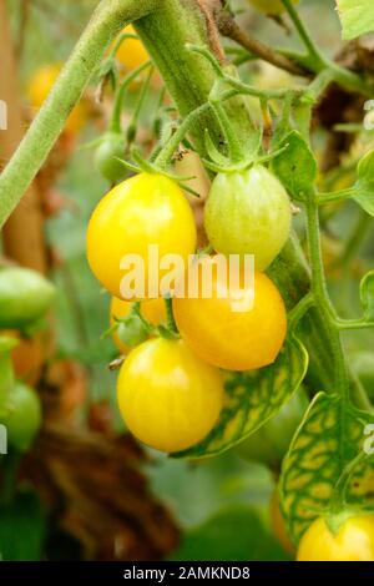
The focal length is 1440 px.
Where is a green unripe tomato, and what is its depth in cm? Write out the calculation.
Position in the image: (248, 215)
Edge pixels: (236, 172), (263, 269)
Size in the image = sqrt((263 - 236)**2 + (269 - 172)**2) = 101 px
Physical size ~ 2.4 cm
Distance = focal length * physical size / size in the image = 1440 * 2.4 / 101 = 34.2 cm
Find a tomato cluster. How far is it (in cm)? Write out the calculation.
Position in the image: (202, 321)
Edge pixels: (170, 450), (220, 173)
Size in the image = sqrt((220 - 170)**2 + (450 - 173)**2) = 281 px
Physical size ~ 7.1 cm
Distance = focal length * physical size / size in the image = 1440 * 7.1 / 281 = 36.4 cm
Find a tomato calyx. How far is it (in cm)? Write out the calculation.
Position in the image: (234, 165)
Edge pixels: (202, 158), (286, 150)
Size in the image = sqrt((286 - 202)**2 + (158 - 150)**2) = 84 px
Physical size ~ 2.0 cm
Distance = focal length * physical size / size in the image = 1440 * 2.0 / 84 = 34.3 cm
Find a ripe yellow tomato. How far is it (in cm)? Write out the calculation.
Position in the image: (140, 231)
Edge pixels: (101, 282), (175, 182)
Size in the image = sqrt((175 - 101)**2 + (282 - 182)**2) = 124 px
Physical size ~ 3.0 cm
Distance = focal length * physical size / size in the image = 1440 * 3.0 / 124 = 34.8 cm
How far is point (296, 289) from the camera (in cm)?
38.9
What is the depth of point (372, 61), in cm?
46.6
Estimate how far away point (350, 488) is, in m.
0.40
